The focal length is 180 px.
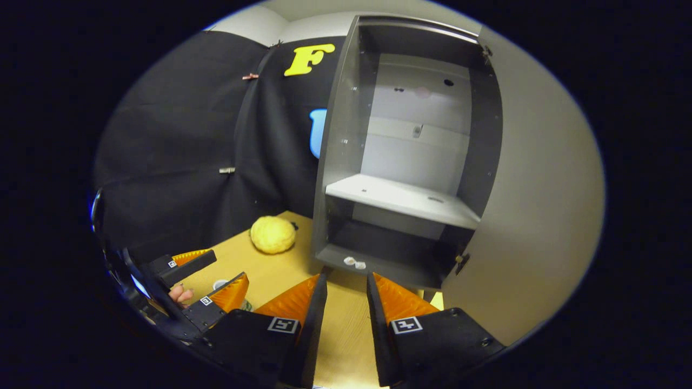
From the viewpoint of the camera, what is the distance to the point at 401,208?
0.311 meters

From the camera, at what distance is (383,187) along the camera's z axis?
42.7 centimetres

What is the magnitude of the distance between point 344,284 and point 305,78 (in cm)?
97.8

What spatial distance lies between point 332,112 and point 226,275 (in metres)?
0.585

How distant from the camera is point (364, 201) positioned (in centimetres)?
33.6

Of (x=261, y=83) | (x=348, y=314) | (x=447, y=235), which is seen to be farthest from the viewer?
(x=261, y=83)

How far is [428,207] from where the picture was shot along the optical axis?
12.44 inches

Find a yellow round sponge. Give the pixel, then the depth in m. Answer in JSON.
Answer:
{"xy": [272, 234], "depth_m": 0.516}

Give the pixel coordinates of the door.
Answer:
(540, 189)

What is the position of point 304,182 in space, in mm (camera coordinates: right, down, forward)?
(-201, -82, 777)

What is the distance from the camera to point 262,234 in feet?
1.665

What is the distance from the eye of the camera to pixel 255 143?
0.765 m

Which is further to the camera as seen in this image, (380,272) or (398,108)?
(398,108)

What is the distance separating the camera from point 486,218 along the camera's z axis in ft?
0.775

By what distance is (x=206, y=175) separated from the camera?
632 millimetres

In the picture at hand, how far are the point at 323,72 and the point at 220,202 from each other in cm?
90.8

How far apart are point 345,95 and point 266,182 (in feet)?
2.159

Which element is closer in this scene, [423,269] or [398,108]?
[423,269]

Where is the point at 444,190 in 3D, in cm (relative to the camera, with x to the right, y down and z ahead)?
(31.3, -3.0, 50.2)

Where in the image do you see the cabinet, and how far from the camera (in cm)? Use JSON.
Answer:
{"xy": [400, 197], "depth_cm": 35.9}
